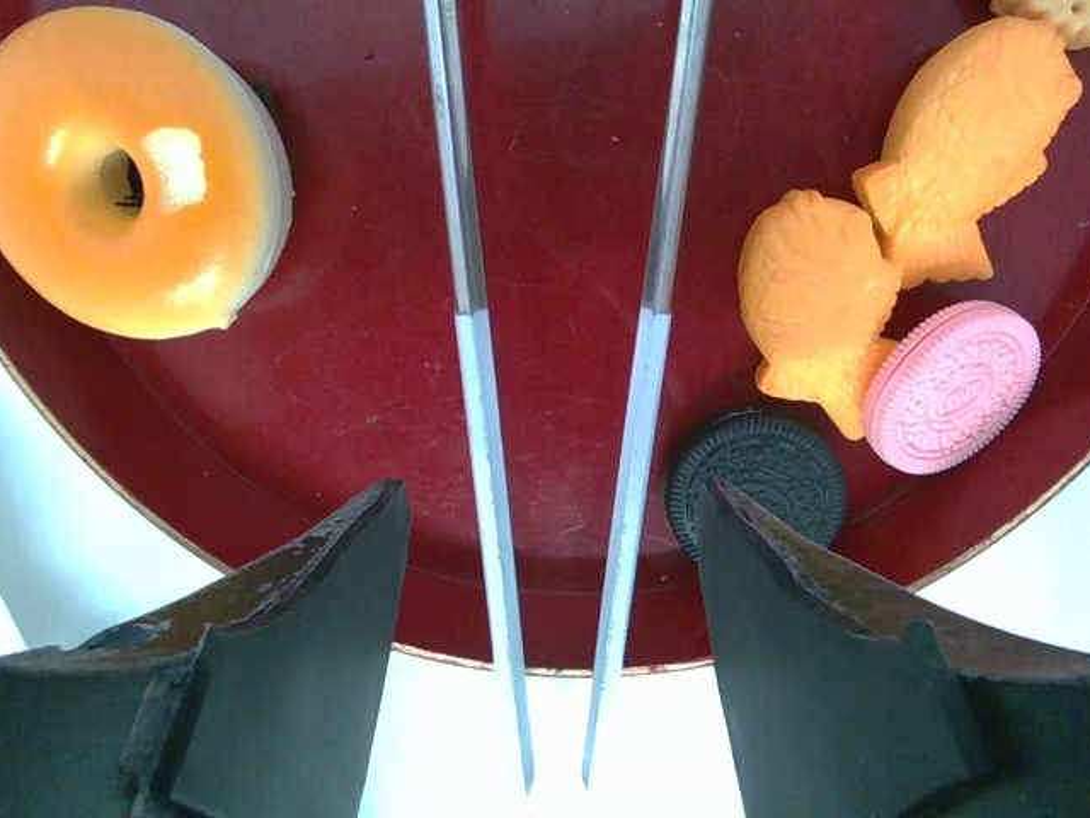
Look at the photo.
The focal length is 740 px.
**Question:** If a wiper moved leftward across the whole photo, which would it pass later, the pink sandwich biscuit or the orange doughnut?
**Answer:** the orange doughnut

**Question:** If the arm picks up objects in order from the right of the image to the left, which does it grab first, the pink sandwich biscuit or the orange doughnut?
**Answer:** the pink sandwich biscuit

